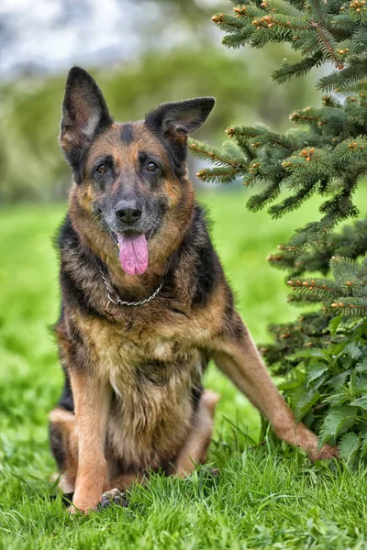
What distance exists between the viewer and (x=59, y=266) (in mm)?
4387

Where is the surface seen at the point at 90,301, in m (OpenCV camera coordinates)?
(-0.56, 0.16, 4.07)

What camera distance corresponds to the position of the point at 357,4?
310cm

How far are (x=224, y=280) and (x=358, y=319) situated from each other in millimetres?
847

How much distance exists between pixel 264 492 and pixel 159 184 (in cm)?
189

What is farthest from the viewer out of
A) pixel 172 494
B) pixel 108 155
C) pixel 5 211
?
pixel 5 211

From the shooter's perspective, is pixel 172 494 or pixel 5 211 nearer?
pixel 172 494

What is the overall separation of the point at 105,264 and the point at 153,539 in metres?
1.81

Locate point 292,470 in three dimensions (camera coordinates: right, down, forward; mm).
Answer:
(599, 1079, 3754)

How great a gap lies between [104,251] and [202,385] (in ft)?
3.81

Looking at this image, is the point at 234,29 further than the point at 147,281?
No

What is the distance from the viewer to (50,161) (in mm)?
37188

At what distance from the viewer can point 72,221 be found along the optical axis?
432 cm

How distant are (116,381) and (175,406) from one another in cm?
46

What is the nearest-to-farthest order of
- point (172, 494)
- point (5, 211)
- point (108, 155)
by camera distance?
point (172, 494), point (108, 155), point (5, 211)

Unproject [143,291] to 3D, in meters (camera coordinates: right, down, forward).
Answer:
(-0.24, 0.10, 4.16)

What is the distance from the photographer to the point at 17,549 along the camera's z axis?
9.70 feet

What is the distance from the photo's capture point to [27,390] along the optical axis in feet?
22.2

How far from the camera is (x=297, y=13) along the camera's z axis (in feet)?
11.1

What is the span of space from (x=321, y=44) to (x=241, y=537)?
2329 millimetres

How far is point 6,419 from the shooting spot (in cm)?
611

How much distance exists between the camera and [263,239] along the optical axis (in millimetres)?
11383

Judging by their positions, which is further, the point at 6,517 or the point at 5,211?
the point at 5,211
